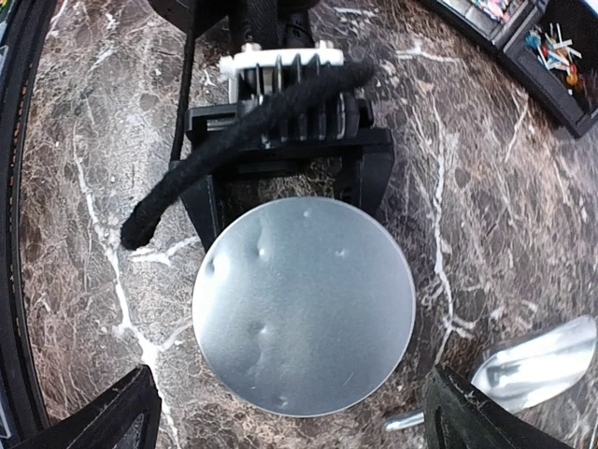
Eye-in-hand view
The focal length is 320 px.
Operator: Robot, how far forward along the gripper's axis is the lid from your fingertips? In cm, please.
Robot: About 2.9cm.
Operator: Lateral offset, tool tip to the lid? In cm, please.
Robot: Right 0.5cm.
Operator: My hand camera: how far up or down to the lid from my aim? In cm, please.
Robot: Up 1.2cm.
